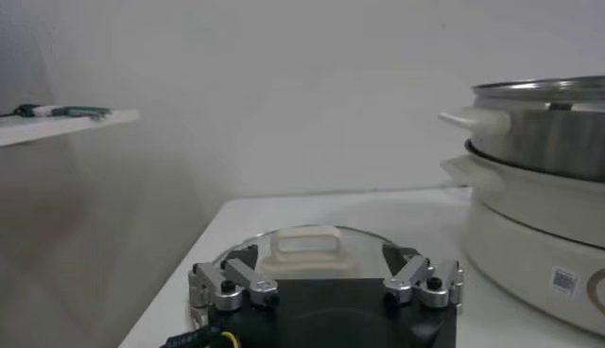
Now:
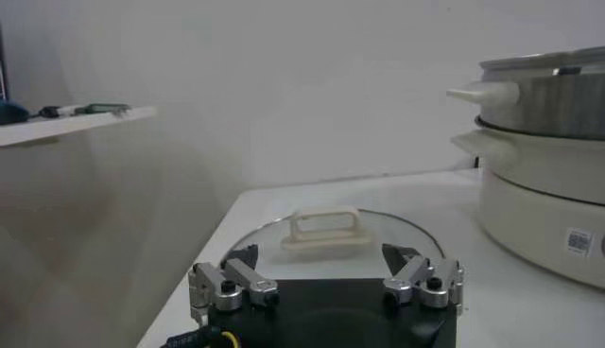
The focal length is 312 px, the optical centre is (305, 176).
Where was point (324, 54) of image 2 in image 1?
[316, 65]
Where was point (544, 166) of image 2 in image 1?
[531, 201]
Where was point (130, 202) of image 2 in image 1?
[110, 207]
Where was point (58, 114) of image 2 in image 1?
[33, 114]
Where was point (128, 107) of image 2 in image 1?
[107, 111]
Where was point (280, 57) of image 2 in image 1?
[271, 66]
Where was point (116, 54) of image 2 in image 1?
[101, 54]
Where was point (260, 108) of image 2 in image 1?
[248, 116]
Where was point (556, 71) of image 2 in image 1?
[547, 105]
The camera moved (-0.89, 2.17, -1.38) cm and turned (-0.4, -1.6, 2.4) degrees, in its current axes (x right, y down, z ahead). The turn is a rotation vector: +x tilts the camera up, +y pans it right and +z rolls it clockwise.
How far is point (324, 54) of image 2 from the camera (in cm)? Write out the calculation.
In image 1: (316, 65)
Lens distortion: small
Corrected for the turn = (316, 65) rotated by (0.4, 1.6, -2.4) degrees = (320, 62)
Disparity in y = 62 − 54 = 8 px, too small to triangulate
Depth by eye ≈ 62.0 cm
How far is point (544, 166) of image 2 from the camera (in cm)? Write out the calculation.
In image 1: (531, 201)
Lens distortion: small
Corrected for the turn = (531, 201) rotated by (0.4, 1.6, -2.4) degrees = (545, 189)
Disparity in y = 189 − 166 = 23 px
Pixels from centre = 189 − 176 = 13 px
Depth = (focal length × move down − pixels from centre × move ahead) / disparity = (312 × 2.17 − 13 × (-1.38)) / 23 = (677.04 − (-17.94)) / 23 = 694.98 / 23 = 30.2 cm
